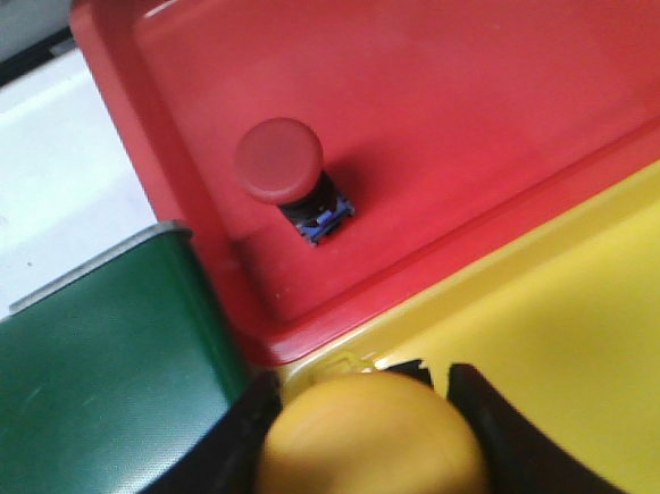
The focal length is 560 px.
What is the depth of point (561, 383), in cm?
27.1
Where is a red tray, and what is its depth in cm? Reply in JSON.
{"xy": [468, 119], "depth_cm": 30.5}
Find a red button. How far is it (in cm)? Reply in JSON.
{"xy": [278, 153], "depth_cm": 23.1}
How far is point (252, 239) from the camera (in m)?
0.305
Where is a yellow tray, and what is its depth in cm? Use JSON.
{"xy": [594, 318], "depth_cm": 27.6}
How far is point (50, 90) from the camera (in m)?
0.346
